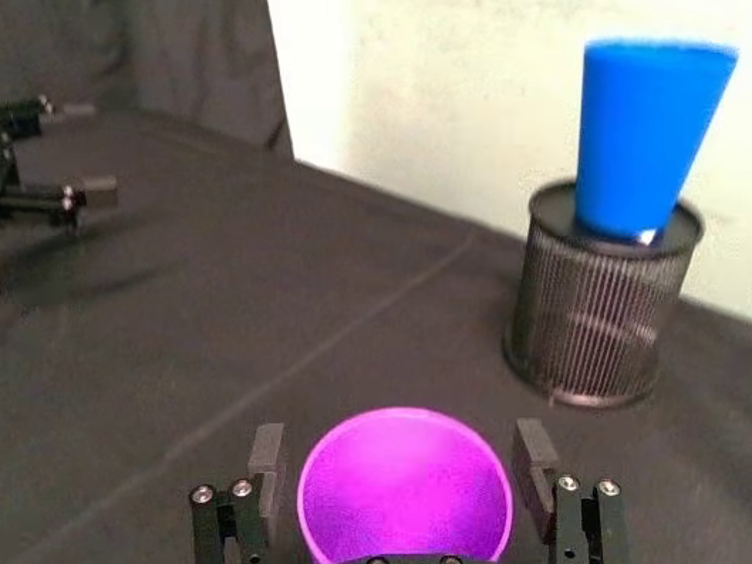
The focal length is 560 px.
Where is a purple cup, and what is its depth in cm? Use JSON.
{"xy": [398, 479], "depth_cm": 17.7}
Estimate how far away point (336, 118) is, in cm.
96.9
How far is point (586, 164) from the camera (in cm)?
26.3
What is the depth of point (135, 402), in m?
0.307
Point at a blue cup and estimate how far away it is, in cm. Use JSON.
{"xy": [651, 94], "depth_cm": 22.5}
